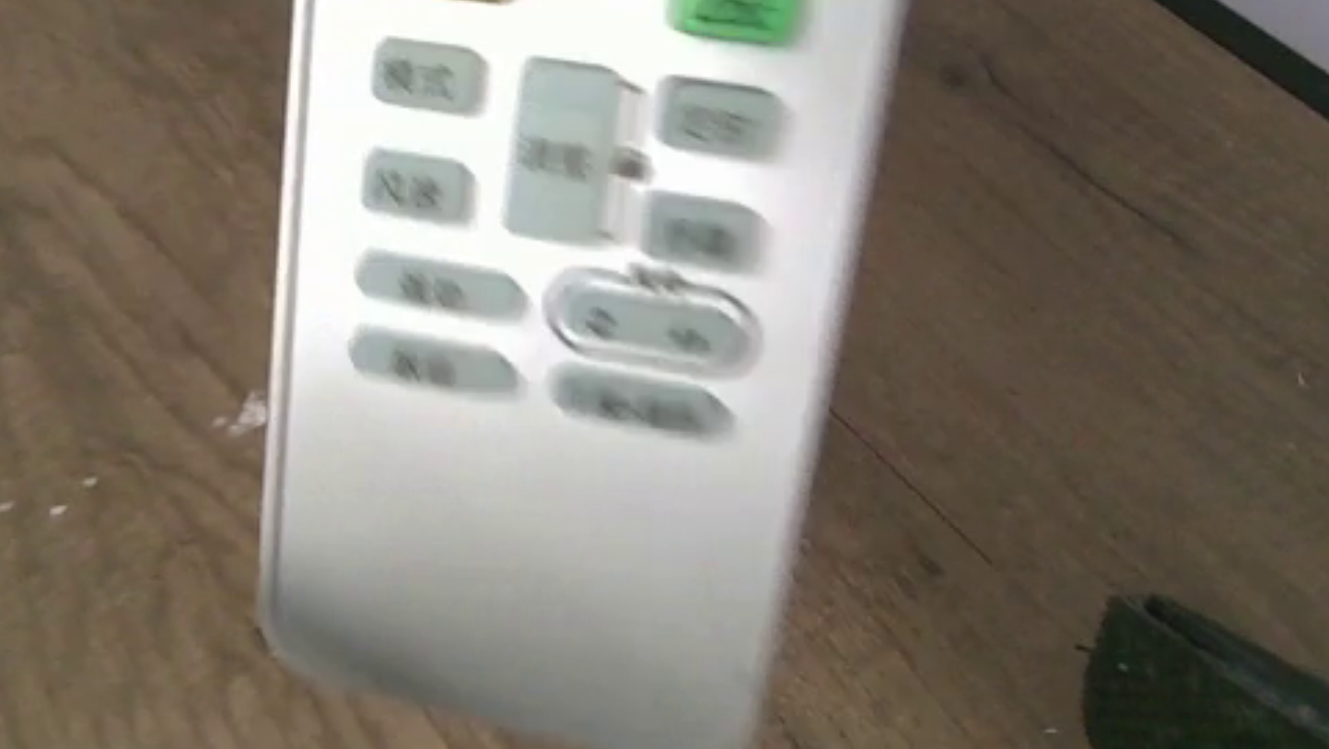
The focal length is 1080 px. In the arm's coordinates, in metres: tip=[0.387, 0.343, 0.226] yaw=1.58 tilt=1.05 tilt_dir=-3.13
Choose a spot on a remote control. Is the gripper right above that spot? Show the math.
Remote control: at (584, 120)
Where the gripper would land: (575, 704)
Error right in the image: about 0.000 m
Error up in the image: about 0.039 m
Image right, in the arm's axes = (cos(yaw), sin(yaw)) = (cos(1.58), sin(1.58)) = (-0.009, 1.000)
Image up, in the arm's axes = (-sin(yaw), cos(yaw)) = (-1.000, -0.009)
Move = error right * image right + error up * image up = 0.000 * (-0.009, 1.000) + 0.039 * (-1.000, -0.009) = (-0.039, 0.000) m
New position = tip + move = (0.387, 0.343) + (-0.039, 0.000) = (0.348, 0.343) m
Length of the move = sqrt((-0.039)^2 + 0.000^2) = 0.039 m
Lined up (within 0.02 m)? 0.039 >= 0.02, so no
